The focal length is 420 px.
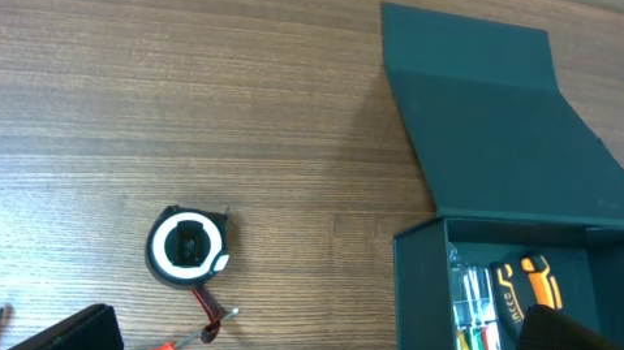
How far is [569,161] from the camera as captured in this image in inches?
14.24

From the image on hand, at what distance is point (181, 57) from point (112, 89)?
0.206 feet

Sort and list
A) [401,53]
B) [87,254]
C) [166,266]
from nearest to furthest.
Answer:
1. [166,266]
2. [87,254]
3. [401,53]

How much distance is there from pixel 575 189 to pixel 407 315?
17.1 cm

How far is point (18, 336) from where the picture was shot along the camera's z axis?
283 mm

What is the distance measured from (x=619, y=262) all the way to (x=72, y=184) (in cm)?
45.6

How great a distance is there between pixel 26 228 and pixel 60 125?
8.2 centimetres

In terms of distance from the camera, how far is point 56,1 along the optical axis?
361 mm

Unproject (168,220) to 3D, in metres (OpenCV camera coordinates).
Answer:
(-0.097, 0.031, 0.289)

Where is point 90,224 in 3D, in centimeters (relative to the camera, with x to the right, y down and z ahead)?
(-16.3, 3.6, 31.3)

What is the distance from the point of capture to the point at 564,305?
37.1cm

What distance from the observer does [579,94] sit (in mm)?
454

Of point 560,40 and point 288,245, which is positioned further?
point 560,40

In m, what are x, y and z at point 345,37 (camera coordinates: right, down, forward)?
(0.033, -0.135, 0.412)

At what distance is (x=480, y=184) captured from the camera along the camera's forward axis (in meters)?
0.318

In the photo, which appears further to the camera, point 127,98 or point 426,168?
point 127,98

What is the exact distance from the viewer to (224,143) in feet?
1.161

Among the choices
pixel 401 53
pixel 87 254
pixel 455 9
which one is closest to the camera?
pixel 87 254

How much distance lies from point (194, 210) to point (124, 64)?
15.0 cm

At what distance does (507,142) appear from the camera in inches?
14.37

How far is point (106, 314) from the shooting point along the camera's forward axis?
0.299ft

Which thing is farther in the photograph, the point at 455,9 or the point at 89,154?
the point at 455,9

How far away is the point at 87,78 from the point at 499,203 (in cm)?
33.8
